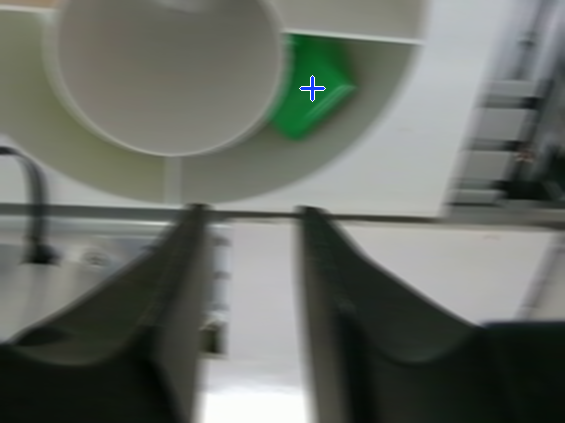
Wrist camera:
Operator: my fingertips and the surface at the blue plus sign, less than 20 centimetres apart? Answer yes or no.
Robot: Yes.
